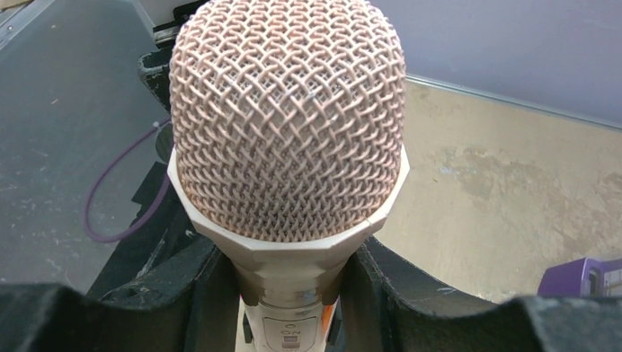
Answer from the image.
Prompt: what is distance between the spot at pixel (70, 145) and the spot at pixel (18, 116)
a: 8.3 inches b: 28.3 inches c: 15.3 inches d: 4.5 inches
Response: d

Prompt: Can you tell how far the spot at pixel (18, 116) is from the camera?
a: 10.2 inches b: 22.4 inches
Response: b

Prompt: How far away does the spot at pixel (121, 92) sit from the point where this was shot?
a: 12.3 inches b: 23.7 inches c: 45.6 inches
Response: b

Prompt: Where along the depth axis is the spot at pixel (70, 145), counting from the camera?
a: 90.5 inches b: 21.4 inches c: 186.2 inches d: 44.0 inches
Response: b

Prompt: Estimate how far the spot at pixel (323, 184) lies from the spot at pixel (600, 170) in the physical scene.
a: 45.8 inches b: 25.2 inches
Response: b

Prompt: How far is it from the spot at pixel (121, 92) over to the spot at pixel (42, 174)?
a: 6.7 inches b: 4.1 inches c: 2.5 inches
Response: a

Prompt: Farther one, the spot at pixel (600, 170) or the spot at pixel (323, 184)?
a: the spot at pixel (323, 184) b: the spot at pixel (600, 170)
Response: b

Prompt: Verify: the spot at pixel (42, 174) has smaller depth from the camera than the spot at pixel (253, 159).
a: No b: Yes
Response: a

